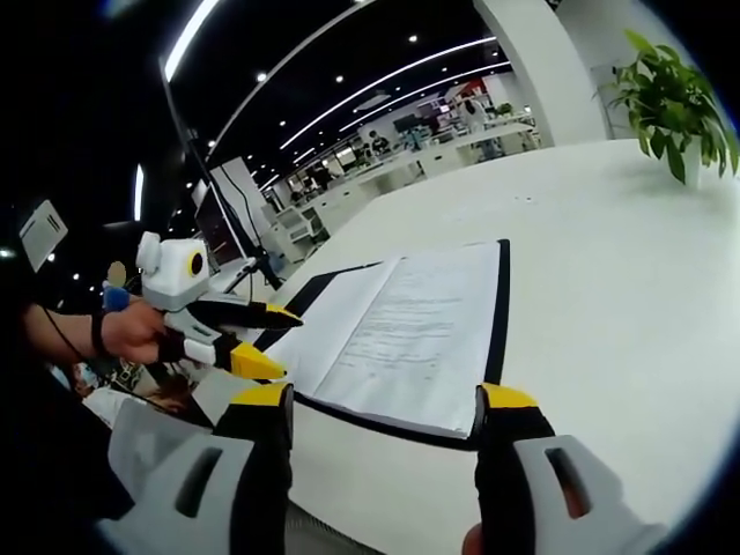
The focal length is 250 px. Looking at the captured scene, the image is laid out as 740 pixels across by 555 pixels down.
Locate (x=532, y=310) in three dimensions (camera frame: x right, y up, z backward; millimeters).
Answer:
(165, -29, -226)

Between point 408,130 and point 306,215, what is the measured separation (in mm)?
3556

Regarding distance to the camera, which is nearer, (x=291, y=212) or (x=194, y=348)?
(x=194, y=348)

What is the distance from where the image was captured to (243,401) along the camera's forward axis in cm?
7.1

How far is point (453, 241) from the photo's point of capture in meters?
0.440

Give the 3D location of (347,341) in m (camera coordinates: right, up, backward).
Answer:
(-0.044, -0.080, -0.326)

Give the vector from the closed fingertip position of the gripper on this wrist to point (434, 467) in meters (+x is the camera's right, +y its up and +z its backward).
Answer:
(0.039, -0.083, -0.023)

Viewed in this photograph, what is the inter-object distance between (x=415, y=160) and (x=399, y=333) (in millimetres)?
2427

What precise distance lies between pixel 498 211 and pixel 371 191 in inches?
102.00

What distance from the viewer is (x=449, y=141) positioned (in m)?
2.663

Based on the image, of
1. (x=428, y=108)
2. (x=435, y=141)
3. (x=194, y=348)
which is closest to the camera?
(x=194, y=348)

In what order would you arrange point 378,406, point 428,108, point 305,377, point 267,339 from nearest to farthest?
point 378,406 < point 305,377 < point 267,339 < point 428,108

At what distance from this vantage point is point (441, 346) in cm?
24.3

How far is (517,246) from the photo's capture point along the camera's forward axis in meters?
0.328

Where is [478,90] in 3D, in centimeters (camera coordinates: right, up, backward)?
(270.7, 529.6, -475.4)

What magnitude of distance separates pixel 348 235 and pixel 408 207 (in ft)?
0.756

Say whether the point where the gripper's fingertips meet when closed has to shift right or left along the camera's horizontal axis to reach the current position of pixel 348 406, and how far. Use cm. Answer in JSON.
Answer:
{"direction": "left", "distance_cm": 3.6}

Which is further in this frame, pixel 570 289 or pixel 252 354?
pixel 570 289

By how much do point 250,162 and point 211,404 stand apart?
5.682 m

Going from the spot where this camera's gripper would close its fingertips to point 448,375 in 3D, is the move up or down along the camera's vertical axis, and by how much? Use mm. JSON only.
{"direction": "down", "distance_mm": 23}

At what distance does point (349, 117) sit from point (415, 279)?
6168 mm

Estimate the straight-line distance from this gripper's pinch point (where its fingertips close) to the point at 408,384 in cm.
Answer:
10.6

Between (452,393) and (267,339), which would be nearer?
(452,393)

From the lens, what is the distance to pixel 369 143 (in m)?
5.015

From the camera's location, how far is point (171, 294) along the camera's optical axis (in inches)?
6.46

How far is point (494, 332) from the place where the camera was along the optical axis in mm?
230

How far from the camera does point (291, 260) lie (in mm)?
3602
